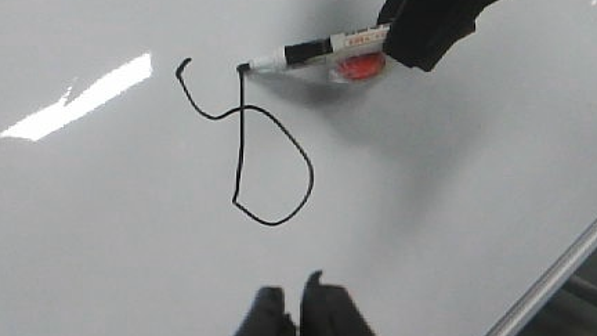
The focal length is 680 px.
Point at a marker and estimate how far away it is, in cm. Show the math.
Location: (348, 44)
Edge pixels: (239, 66), (386, 37)
Apparent size = sqrt((386 - 239)^2 + (66 - 37)^2) = 150 px
Real size: about 9.1 cm
Distance from the camera = focal length * real size / apparent size = 680 * 9.1 / 150 = 41.3 cm
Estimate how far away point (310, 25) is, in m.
0.435
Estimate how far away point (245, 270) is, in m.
0.406
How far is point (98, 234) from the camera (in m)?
0.367
